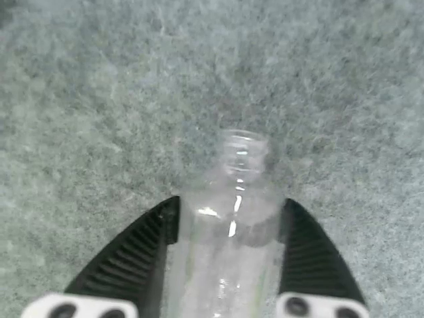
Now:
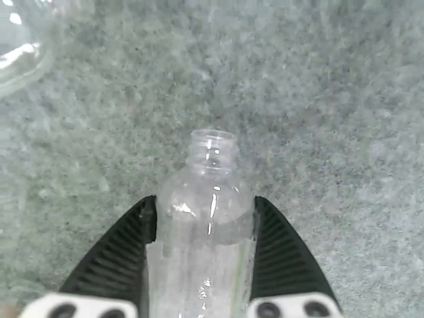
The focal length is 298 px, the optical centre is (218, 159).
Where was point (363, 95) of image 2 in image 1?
[285, 144]
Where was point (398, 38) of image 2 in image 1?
[311, 85]
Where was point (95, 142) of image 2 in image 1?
[25, 220]
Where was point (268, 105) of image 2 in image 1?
[189, 165]
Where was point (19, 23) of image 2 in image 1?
out of view
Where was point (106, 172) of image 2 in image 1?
[41, 245]
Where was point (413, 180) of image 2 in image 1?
[358, 218]
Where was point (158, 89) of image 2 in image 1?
[74, 164]
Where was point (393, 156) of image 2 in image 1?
[331, 197]
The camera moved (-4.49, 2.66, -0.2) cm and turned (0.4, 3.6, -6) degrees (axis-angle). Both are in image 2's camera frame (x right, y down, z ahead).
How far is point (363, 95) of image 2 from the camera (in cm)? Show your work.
In image 1: (285, 144)
Lens distortion: small
With the camera's turn undone = (285, 144) rotated by (-0.4, -3.6, 6) degrees = (267, 152)
Shift in x = 267 - 363 = -96 px
Pixels from centre = 267 - 218 = 49 px
Depth = (focal length * move right - pixels from centre * move ahead) / shift = (298 * (-4.49) - 49 * (-0.2)) / (-96) = (-1338.02 - (-9.8)) / (-96) = -1328.22 / (-96) = 13.8 cm
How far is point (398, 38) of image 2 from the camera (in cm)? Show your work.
In image 1: (311, 85)
Lens distortion: small
With the camera's turn undone = (311, 85) rotated by (-0.4, -3.6, 6) degrees = (298, 97)
Shift in x = 298 - 398 = -100 px
Pixels from centre = 298 - 218 = 80 px
Depth = (focal length * move right - pixels from centre * move ahead) / shift = (298 * (-4.49) - 80 * (-0.2)) / (-100) = (-1338.02 - (-16)) / (-100) = -1322.02 / (-100) = 13.2 cm
